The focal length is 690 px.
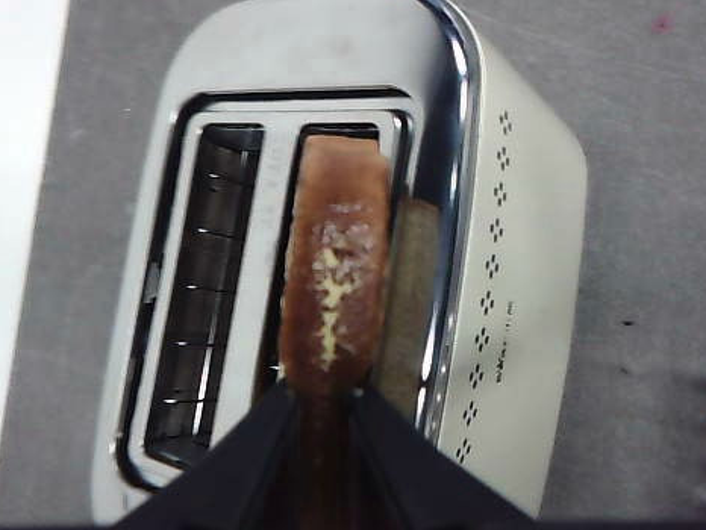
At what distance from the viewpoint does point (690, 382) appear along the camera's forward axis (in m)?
0.349

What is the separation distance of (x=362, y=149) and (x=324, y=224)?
18 mm

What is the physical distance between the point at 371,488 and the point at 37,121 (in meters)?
0.644

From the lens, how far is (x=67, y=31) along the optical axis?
656mm

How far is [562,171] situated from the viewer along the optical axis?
0.328 m

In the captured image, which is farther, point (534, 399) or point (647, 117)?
point (647, 117)

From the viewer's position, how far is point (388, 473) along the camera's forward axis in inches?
3.61

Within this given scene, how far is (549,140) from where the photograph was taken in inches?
12.13

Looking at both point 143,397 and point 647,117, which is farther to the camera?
point 647,117

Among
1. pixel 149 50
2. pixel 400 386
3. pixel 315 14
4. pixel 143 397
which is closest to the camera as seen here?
pixel 400 386

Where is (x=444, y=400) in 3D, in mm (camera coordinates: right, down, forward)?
(31, 46, 234)

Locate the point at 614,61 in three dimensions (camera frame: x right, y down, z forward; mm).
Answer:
(144, -113, 386)

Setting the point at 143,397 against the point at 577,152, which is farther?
the point at 577,152

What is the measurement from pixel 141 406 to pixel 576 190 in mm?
234

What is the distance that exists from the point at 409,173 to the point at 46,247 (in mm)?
503

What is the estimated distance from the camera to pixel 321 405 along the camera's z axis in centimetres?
11.6

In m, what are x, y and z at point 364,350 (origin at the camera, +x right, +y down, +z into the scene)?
(0.002, 0.015, 0.117)

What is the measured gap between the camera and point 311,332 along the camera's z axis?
115mm

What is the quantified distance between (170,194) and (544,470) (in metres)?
0.231

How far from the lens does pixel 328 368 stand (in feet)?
0.378

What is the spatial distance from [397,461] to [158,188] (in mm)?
240

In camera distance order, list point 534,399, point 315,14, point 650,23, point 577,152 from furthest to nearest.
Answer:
point 650,23, point 577,152, point 534,399, point 315,14

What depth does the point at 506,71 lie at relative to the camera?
0.880ft
